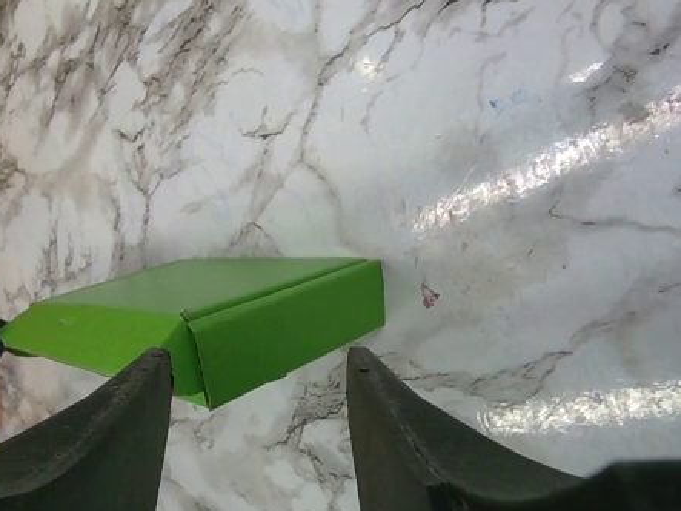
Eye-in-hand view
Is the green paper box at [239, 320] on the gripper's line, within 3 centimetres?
yes
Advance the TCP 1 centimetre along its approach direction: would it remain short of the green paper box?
yes
